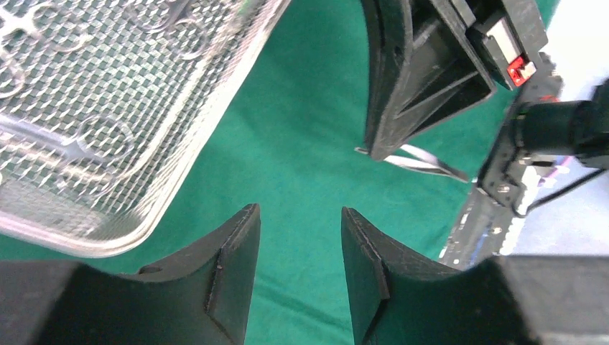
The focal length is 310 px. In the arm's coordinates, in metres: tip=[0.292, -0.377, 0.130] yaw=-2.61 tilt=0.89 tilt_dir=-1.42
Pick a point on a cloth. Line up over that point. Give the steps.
Cloth: at (280, 161)
Where the gripper would land: (243, 189)
Offset right in the picture ~ 0.032 m
Offset up in the picture ~ 0.022 m
Picture right, in the arm's axes = (cos(yaw), sin(yaw)) = (cos(-2.61), sin(-2.61)) = (-0.862, -0.507)
Picture up, in the arm's axes = (-sin(yaw), cos(yaw)) = (0.507, -0.862)
Move = offset right * picture right + offset up * picture up = 0.032 * (-0.862, -0.507) + 0.022 * (0.507, -0.862) = (-0.016, -0.035) m
Target = tip + move = (0.292, -0.377) + (-0.016, -0.035) = (0.276, -0.412) m
Distance to move = sqrt((-0.016)**2 + (-0.035)**2) = 0.038 m
Lined up before moving (within 0.02 m)? 0.038 >= 0.02, so no
